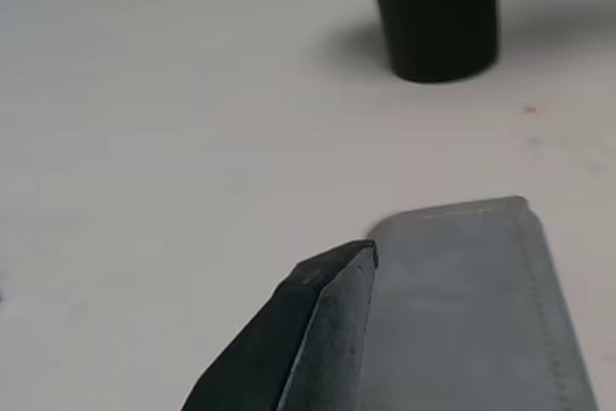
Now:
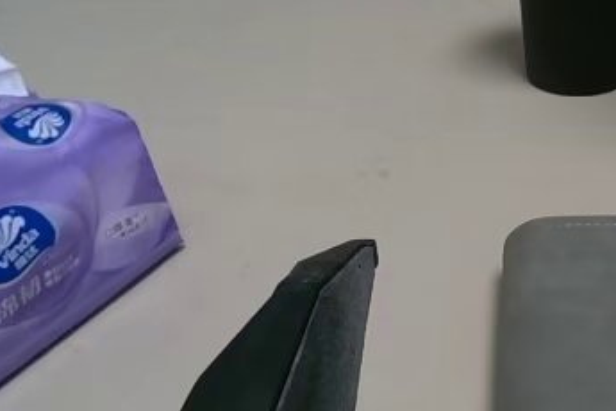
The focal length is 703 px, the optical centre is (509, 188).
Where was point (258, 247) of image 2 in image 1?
[90, 288]
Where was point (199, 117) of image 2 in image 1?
[25, 151]
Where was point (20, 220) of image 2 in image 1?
out of view
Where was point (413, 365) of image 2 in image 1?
hidden
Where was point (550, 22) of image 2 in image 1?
[404, 8]
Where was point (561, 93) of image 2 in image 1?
[427, 82]
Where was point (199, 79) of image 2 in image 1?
[27, 110]
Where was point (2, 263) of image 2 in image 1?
out of view
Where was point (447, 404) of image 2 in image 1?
out of view
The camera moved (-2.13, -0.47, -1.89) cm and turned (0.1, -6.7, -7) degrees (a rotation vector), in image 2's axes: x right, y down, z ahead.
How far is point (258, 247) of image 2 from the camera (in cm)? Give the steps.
Same point in image 1: (90, 288)
Lens distortion: small
With the camera's turn undone = (90, 288) rotated by (-0.1, 6.7, 7) degrees = (186, 239)
Parallax in x = 186 − 258 = -72 px
Pixels from centre = 186 − 509 = -323 px
Depth = (focal length × move right − pixels from centre × move ahead) / parallax = (703 × (-2.13) − (-323) × (-1.89)) / (-72) = (-1497.39 − 610.47) / (-72) = -2107.86 / (-72) = 29.3 cm
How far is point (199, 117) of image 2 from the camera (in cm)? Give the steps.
Same point in image 1: (25, 151)
Lens distortion: too large to triangulate
Estimated depth ≈ 38.4 cm
